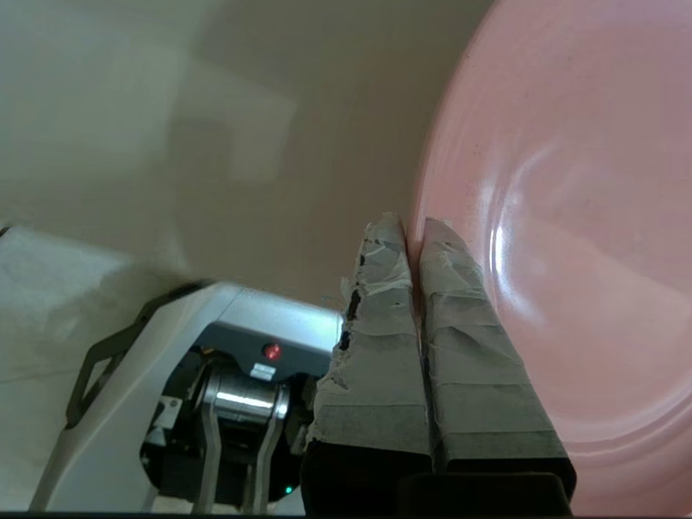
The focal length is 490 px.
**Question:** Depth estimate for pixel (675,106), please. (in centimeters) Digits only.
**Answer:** 16.8

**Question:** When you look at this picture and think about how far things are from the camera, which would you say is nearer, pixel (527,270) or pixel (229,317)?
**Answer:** pixel (527,270)

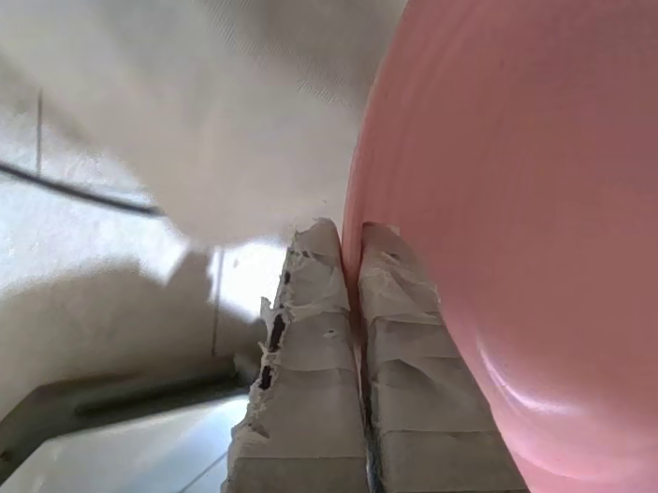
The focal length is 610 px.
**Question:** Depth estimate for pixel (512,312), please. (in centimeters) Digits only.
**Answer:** 17.3

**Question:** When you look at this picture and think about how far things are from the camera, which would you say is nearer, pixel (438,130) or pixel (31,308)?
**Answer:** pixel (438,130)

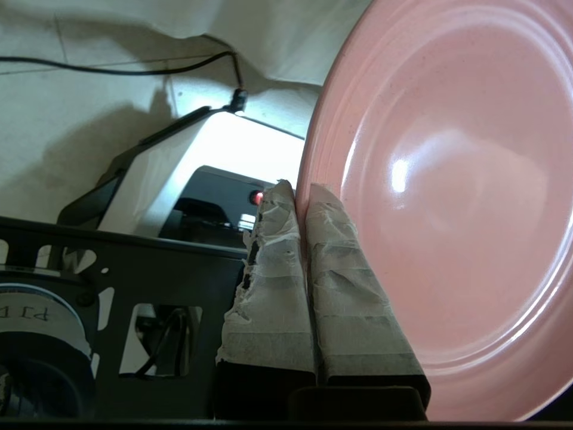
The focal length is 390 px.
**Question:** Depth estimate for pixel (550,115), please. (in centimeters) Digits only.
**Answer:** 18.7

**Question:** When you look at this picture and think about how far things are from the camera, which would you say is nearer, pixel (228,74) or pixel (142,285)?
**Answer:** pixel (142,285)

